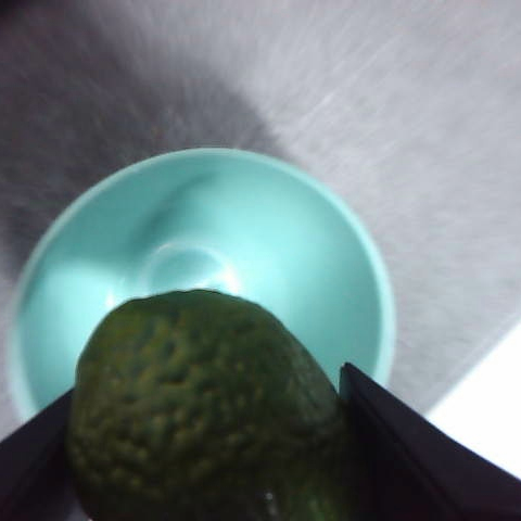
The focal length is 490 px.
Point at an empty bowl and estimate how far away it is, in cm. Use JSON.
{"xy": [208, 262], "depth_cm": 20.9}
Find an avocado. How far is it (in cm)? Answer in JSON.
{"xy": [204, 418], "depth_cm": 7.4}
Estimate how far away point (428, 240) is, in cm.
23.3
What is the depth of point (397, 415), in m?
0.094
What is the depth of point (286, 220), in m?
0.182
